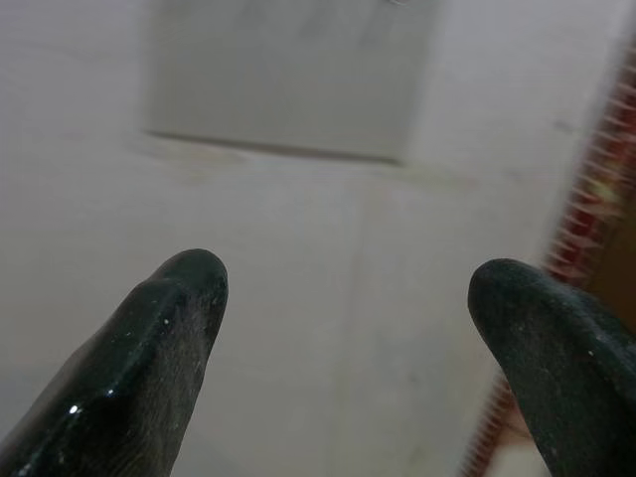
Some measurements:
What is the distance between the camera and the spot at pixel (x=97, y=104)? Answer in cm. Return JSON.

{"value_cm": 41.6}

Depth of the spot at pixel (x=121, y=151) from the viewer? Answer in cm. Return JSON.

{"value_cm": 44.0}

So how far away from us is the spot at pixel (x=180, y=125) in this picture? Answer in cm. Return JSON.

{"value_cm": 44.1}

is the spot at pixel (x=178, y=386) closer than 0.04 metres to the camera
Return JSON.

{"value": false}

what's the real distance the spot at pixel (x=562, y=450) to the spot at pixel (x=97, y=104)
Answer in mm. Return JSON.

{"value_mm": 474}

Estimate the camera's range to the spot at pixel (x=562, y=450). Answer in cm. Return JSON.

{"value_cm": 7.0}

